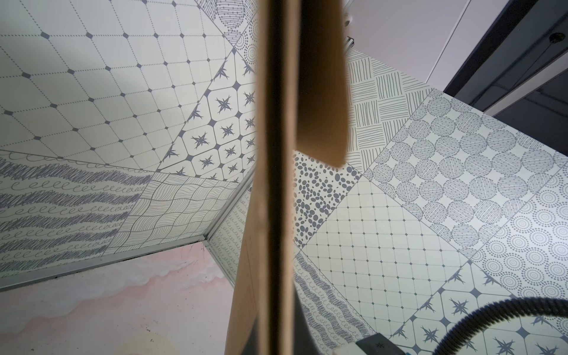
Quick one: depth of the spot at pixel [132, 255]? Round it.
Somewhere near 59 centimeters.
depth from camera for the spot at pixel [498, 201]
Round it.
The depth is 54 centimeters.
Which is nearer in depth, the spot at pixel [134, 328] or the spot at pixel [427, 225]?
The spot at pixel [134, 328] is the nearer one.
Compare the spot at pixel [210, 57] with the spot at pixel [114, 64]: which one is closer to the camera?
That's the spot at pixel [114, 64].
